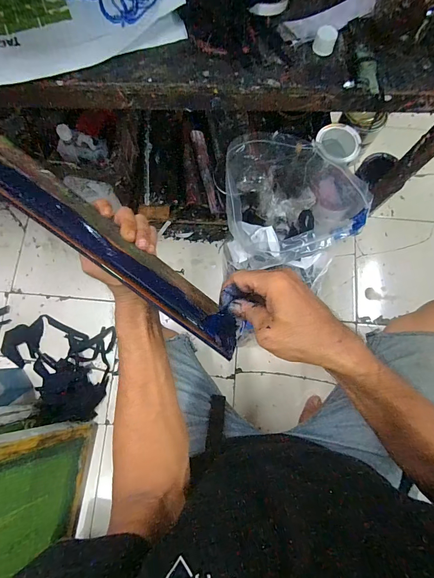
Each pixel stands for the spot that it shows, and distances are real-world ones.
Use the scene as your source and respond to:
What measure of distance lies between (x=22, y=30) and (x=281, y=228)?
1.674 ft

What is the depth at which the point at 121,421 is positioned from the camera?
341 mm

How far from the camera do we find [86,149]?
66.8cm

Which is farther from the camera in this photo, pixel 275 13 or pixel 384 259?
pixel 384 259

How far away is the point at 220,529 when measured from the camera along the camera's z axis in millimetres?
391

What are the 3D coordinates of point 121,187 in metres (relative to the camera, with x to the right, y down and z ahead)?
(-0.237, -0.251, 0.775)

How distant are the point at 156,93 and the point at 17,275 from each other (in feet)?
2.10

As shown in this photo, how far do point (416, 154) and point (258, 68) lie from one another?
1.080 feet

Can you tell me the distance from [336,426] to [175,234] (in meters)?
0.58

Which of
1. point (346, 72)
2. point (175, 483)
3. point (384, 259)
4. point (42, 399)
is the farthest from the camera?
point (384, 259)

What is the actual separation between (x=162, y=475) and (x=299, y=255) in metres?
0.34

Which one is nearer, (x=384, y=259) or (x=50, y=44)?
(x=50, y=44)

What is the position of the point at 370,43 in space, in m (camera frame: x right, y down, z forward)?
(0.196, -0.313, 0.398)

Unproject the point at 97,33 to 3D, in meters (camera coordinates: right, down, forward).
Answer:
(-0.156, -0.334, 0.409)

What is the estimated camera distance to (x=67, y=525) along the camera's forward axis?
65.0 centimetres

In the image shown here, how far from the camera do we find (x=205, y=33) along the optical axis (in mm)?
401

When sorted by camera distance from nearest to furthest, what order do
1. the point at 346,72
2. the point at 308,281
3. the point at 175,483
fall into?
the point at 175,483 → the point at 346,72 → the point at 308,281

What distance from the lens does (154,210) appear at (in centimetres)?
80.1

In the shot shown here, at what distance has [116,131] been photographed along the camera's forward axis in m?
0.69

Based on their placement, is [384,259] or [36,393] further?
[384,259]

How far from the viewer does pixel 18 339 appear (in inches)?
30.43

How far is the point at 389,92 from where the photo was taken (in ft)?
1.34
